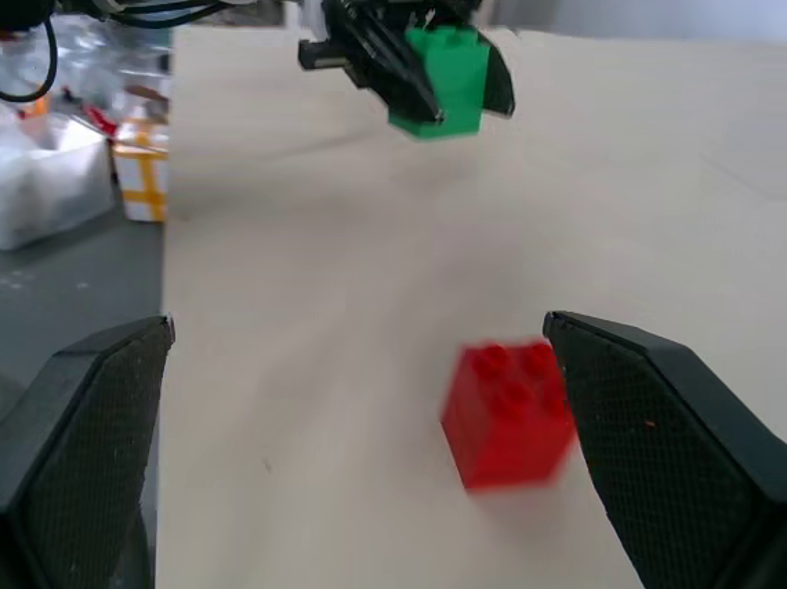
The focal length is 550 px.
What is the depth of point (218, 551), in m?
0.161
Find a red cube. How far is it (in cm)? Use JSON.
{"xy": [508, 428], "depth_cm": 15.9}
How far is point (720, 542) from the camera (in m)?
0.060
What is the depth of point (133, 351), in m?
0.083
